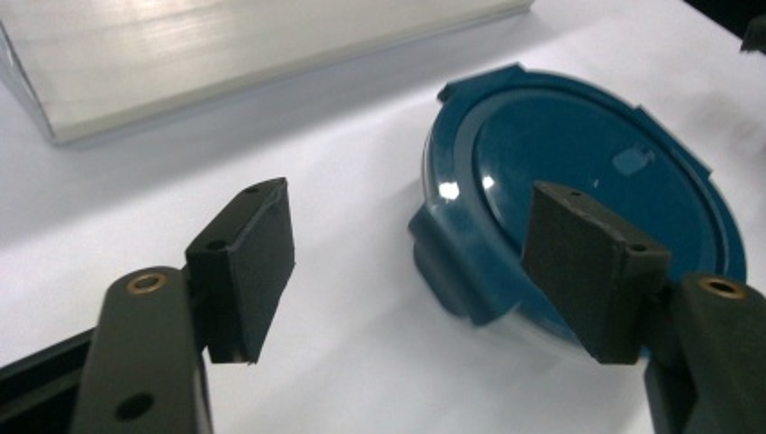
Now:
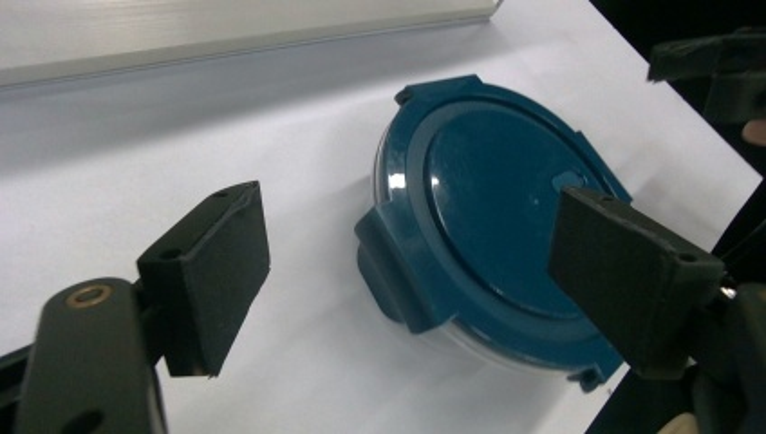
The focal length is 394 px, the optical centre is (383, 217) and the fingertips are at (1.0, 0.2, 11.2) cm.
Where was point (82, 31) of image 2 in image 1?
[153, 77]
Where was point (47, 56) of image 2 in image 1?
[127, 103]
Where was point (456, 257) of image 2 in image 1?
[512, 246]
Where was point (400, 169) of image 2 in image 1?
[447, 165]
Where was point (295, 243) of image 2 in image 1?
[352, 249]
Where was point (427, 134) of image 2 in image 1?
[472, 128]
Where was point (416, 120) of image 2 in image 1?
[460, 115]
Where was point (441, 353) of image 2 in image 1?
[512, 349]
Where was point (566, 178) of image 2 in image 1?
[629, 155]
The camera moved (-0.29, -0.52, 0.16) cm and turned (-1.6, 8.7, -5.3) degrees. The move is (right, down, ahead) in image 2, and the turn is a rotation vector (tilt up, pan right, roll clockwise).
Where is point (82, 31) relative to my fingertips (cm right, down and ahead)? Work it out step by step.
Same point in image 1: (153, 77)
Lens distortion: small
Without the rotation = (153, 77) rotated by (1.6, -8.7, 5.3) degrees = (78, 22)
Shift in y = 22 - 31 = -9 px, too small to triangulate
Depth ≈ 19.4 cm
Right of the camera ≈ -15.0 cm
Down from the camera ≈ -9.3 cm
From the fingertips = (right, down, depth) - fingertips = (-15.0, -9.3, 19.4) - (1.0, 0.2, 11.2) = (-16.0, -9.5, 8.2) cm
Between the fingers? no
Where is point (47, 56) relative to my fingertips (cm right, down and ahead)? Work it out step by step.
Same point in image 1: (127, 103)
Lens distortion: small
Without the rotation = (127, 103) rotated by (1.6, -8.7, 5.3) degrees = (43, 47)
Shift in y = 47 - 56 = -9 px, too small to triangulate
Depth ≈ 18.1 cm
Right of the camera ≈ -15.6 cm
Down from the camera ≈ -7.5 cm
From the fingertips = (right, down, depth) - fingertips = (-15.6, -7.5, 18.1) - (1.0, 0.2, 11.2) = (-16.6, -7.7, 6.9) cm
Between the fingers? no
